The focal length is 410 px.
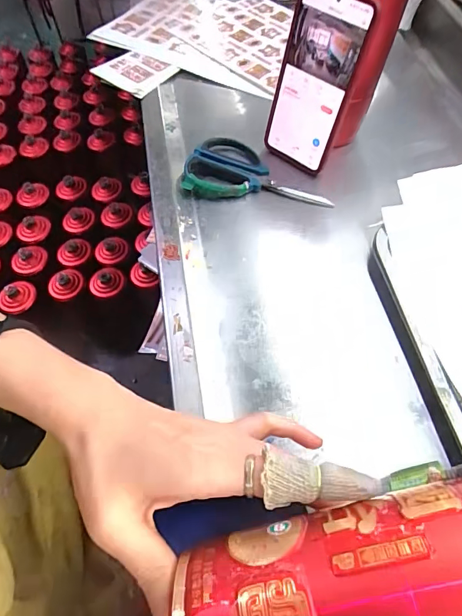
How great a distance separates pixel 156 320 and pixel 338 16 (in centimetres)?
47.1

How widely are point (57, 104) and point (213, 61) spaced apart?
2.742 ft

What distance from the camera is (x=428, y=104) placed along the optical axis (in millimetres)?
658

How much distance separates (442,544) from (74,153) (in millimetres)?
1216

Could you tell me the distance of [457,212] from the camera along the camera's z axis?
1.386ft

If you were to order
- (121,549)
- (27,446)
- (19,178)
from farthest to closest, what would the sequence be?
(19,178)
(27,446)
(121,549)

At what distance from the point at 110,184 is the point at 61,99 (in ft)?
1.276

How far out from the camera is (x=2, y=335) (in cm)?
28.1

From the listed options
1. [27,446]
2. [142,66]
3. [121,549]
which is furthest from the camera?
[142,66]

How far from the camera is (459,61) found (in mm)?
774

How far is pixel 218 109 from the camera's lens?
1.855 feet

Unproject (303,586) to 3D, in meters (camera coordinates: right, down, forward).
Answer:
(0.030, 0.115, 0.173)

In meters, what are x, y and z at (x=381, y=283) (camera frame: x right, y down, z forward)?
(0.143, -0.024, 0.392)

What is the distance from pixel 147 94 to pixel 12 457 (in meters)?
0.450

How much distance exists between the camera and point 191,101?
0.560 meters

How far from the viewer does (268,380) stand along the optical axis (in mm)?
346

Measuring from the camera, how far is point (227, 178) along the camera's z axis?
46.7 centimetres

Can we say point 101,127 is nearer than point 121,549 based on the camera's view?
No

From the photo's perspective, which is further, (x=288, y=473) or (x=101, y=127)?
(x=101, y=127)

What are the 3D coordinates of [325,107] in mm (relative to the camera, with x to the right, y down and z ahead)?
(98, -207, 422)

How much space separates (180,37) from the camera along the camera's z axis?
1.996 ft

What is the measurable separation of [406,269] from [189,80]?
391 millimetres

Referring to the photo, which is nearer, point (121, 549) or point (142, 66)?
point (121, 549)
